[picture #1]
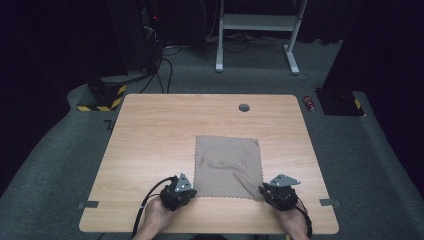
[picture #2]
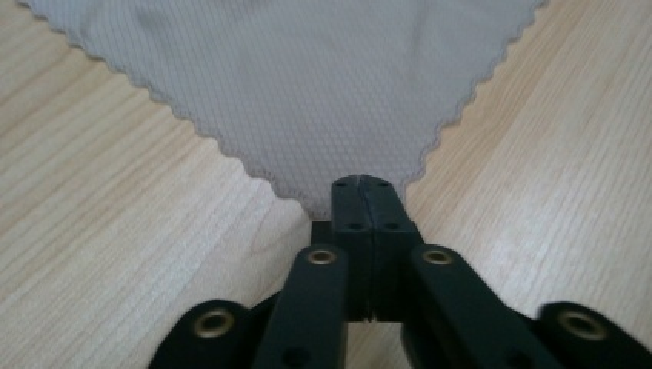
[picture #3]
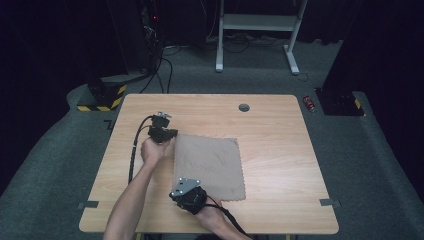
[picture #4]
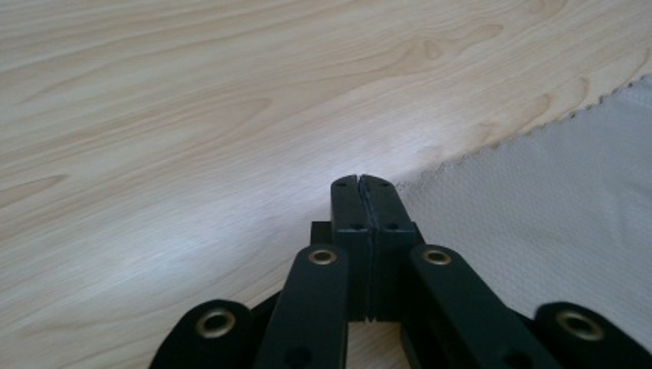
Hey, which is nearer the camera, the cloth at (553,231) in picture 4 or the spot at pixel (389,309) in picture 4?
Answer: spot at pixel (389,309) in picture 4
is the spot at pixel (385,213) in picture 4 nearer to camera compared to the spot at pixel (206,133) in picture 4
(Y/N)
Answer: Y
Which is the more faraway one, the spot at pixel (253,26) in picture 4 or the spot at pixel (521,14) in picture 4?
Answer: spot at pixel (521,14) in picture 4
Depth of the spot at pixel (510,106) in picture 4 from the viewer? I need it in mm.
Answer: 191
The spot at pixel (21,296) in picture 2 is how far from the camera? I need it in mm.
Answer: 109
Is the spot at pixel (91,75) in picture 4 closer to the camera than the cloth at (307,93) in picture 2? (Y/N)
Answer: N
